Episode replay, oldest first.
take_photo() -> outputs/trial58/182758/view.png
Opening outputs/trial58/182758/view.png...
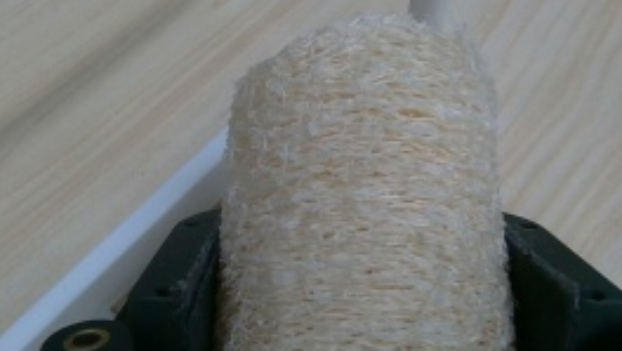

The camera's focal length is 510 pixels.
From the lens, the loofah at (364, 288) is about 5.7 centimeters away.
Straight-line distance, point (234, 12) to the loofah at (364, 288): 14.4 centimeters.
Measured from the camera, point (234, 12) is 18.0 centimeters away.
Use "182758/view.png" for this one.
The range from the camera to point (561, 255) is 7.5 centimeters.
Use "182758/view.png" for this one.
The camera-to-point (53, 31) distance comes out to 17.7 centimeters.
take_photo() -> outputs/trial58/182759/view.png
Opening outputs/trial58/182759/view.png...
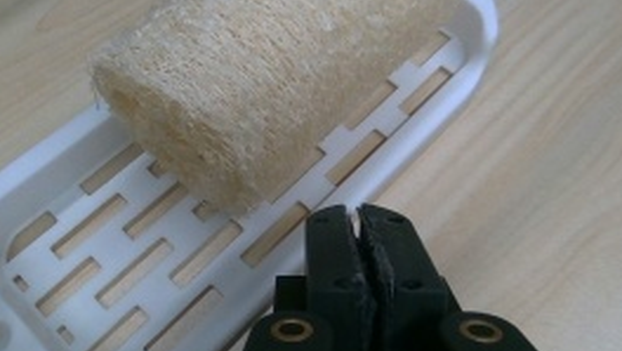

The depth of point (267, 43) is 10.2 centimeters.
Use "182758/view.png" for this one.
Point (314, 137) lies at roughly 6.5 centimeters from the camera.
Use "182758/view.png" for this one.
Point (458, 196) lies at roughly 6.4 centimeters from the camera.
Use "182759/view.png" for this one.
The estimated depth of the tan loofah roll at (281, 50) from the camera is 10.3 centimeters.
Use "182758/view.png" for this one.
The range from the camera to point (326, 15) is 17.9 centimeters.
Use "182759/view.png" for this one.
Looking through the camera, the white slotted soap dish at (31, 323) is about 11.1 centimeters away.
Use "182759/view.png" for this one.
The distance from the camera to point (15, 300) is 11.6 centimeters.
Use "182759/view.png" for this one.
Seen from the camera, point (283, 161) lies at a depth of 10.7 centimeters.
